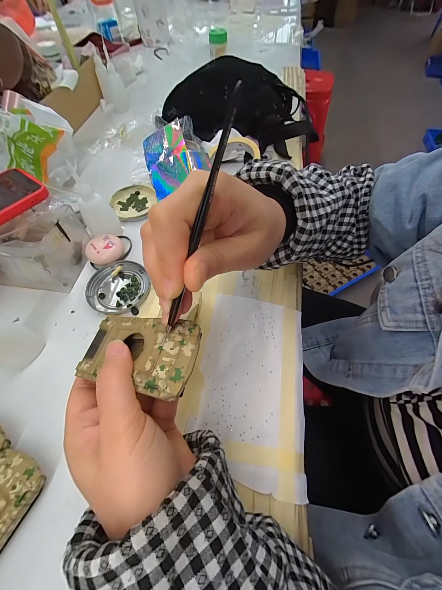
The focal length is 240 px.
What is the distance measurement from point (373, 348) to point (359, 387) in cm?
4.9

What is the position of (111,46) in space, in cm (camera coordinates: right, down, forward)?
(-28.2, -64.0, 60.8)

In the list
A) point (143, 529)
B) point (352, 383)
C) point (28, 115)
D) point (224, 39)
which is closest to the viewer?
point (143, 529)

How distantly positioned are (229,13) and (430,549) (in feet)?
5.70

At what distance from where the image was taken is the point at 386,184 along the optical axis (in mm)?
256

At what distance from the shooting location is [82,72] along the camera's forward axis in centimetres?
54.5

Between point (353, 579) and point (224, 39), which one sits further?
point (224, 39)

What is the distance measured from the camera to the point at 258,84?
45.8 cm

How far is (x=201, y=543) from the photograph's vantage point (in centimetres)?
10.4

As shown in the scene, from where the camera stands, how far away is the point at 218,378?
0.25 metres

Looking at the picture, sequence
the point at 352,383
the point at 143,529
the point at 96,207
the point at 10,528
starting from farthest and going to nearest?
the point at 96,207
the point at 352,383
the point at 10,528
the point at 143,529

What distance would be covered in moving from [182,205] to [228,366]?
192 millimetres

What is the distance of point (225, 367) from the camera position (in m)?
0.26

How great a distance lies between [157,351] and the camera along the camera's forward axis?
0.498 ft

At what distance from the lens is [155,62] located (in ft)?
2.58

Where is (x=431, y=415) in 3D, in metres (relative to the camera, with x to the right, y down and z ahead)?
(0.173, 0.099, 0.193)

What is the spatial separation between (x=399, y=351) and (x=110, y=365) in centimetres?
26.2

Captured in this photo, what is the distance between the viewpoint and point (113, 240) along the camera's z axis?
32.6 cm

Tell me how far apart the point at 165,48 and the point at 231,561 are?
1239 mm

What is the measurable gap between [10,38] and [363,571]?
80.5 cm

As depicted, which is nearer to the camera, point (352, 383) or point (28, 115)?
point (352, 383)

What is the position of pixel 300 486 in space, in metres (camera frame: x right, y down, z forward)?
(0.070, 0.168, 0.206)

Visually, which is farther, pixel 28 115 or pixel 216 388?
pixel 28 115
